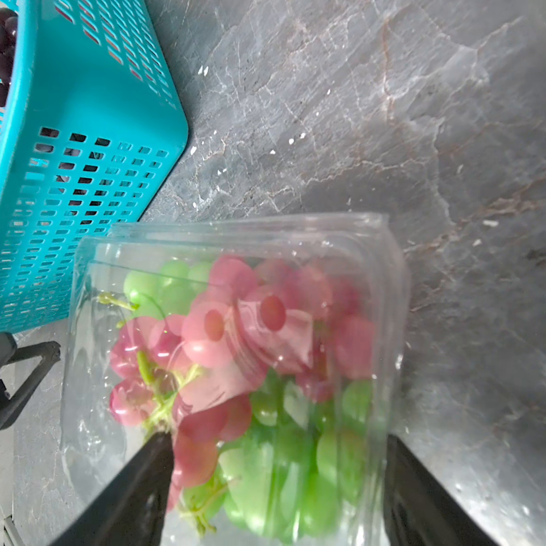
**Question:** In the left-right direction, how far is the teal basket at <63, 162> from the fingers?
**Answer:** Approximately 126 millimeters to the left.

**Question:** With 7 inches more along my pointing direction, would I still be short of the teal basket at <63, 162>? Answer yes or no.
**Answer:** no

